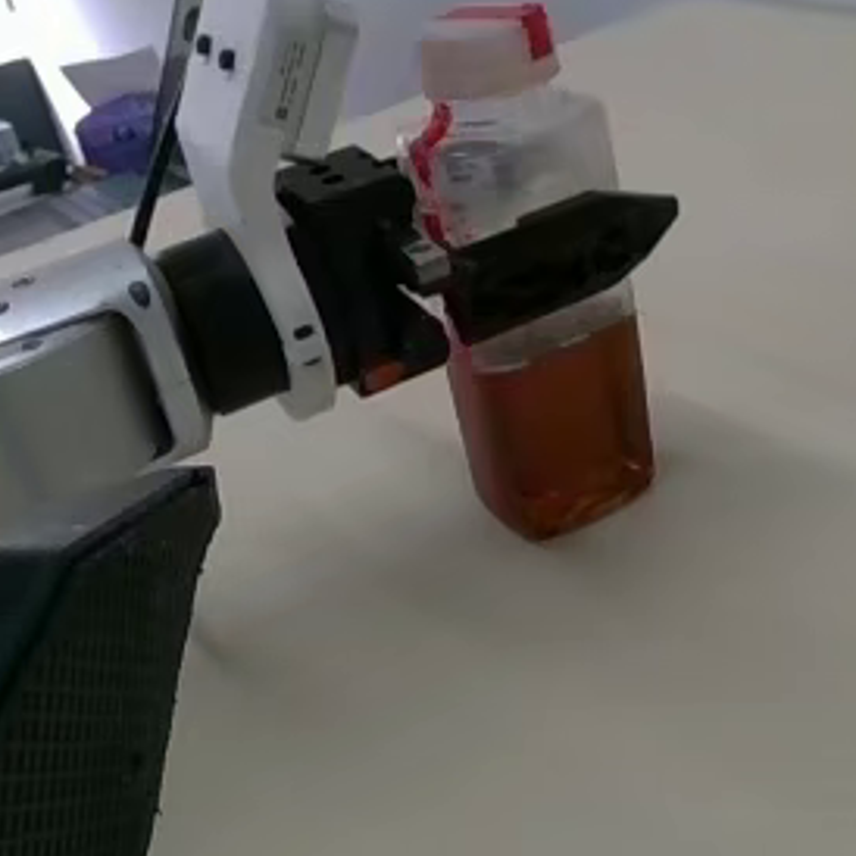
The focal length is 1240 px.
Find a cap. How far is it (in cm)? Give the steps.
Pixel: (482, 48)
Endpoints: (419, 57), (553, 46)
Size in pixels = sqrt((553 - 419)^2 + (57 - 46)^2) = 134 px
Real size: about 3.6 cm
Depth = focal length * real size / size in pixels = 1240 * 3.6 / 134 = 33.3 cm
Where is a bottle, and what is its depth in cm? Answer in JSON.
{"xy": [554, 392], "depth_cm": 35.5}
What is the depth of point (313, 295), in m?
0.320
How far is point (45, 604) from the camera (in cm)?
7.1
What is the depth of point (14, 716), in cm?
6.5
